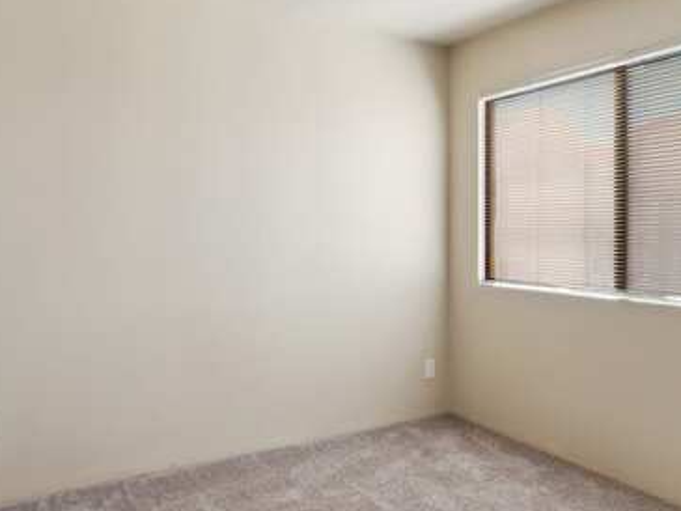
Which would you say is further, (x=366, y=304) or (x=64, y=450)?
(x=366, y=304)

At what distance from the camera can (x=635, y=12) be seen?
111 inches

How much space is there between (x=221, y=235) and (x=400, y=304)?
1254 mm

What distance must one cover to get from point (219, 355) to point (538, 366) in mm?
1711

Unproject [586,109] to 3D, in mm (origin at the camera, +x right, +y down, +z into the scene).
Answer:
(1268, -759, 3145)

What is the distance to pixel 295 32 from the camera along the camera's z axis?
3.30 metres

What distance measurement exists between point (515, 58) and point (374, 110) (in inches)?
33.6

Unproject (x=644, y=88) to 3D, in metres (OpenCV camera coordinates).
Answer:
(1.42, -0.79, 2.86)

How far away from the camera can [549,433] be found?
3.32m

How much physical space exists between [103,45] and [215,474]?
2.09 m

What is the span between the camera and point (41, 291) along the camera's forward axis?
2662mm

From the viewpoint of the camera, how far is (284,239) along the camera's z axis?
3.34 m

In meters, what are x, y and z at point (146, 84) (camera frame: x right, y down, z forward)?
(-0.93, -0.82, 2.86)

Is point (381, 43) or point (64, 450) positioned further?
point (381, 43)

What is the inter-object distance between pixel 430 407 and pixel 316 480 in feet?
3.94

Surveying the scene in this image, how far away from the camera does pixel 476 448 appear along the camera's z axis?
338 centimetres

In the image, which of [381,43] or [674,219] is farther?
[381,43]

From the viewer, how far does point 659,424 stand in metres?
2.79

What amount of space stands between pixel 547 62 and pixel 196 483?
9.11 feet

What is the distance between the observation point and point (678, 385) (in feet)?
8.87

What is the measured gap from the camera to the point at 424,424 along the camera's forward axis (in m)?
3.78
